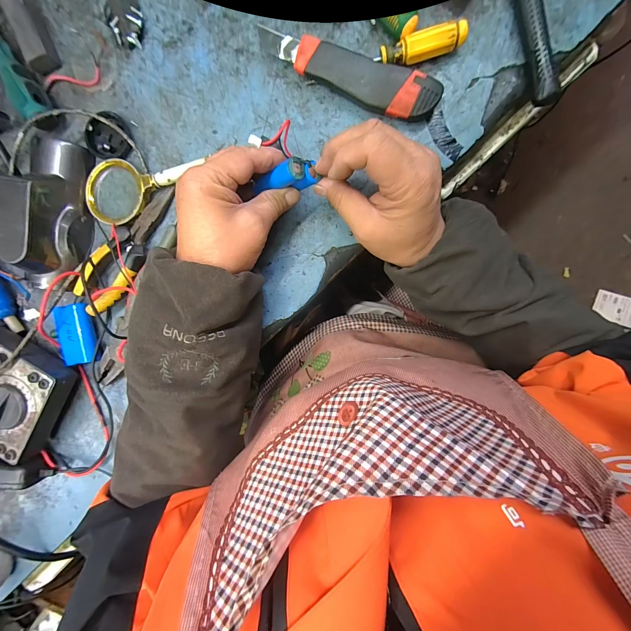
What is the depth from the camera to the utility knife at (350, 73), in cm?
27.7
